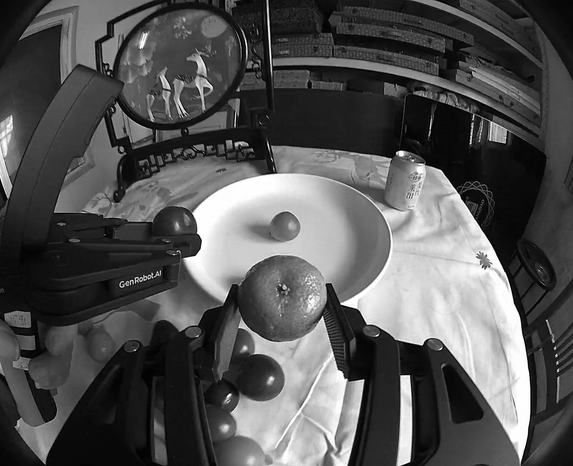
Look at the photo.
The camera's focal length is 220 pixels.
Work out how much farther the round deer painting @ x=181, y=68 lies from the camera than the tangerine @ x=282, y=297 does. 22.9 cm
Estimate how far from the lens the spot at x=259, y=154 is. 48.1 cm
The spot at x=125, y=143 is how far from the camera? 39.8 cm
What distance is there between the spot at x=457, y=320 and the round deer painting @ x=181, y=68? 61.9 cm
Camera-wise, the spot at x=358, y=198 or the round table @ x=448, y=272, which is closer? The round table @ x=448, y=272
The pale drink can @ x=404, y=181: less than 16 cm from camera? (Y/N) N
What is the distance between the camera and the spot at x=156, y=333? 16.1 cm
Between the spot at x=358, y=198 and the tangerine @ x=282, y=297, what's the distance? 25.5 cm
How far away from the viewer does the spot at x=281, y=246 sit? 27.7 cm
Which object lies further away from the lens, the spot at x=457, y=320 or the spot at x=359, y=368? The spot at x=457, y=320
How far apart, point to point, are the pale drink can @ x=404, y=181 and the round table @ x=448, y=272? 15.8 cm
